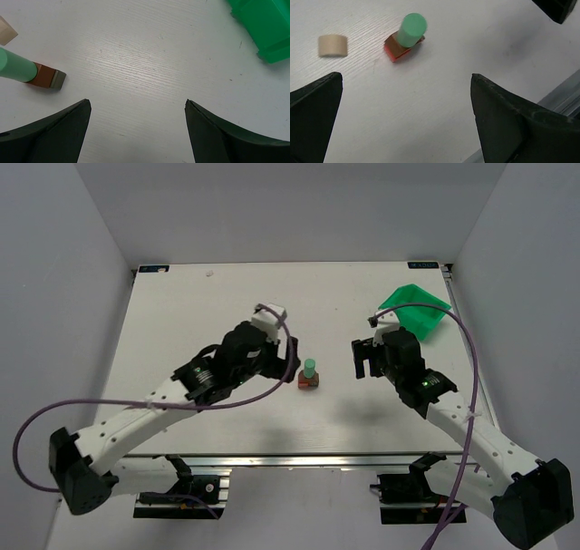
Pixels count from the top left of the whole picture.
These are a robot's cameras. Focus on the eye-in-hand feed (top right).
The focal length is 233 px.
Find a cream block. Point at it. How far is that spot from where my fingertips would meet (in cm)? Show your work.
Where the fingertips would meet: pixel (405, 78), depth ≈ 14.9 cm
Cream block: pixel (333, 45), depth ≈ 34.0 cm
Forward = object depth - fingertip depth = 34.0 - 14.9 = 19.1 cm
Right of the fingertips ≈ -11.2 cm
Down from the fingertips ≈ -2.7 cm
Total distance = √(forward² + right² + down²) = √(19.1² + (-11.2)² + (-2.7)²) = 22.3 cm
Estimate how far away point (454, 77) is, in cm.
38.5
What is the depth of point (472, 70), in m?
0.392
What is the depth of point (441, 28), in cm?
39.5
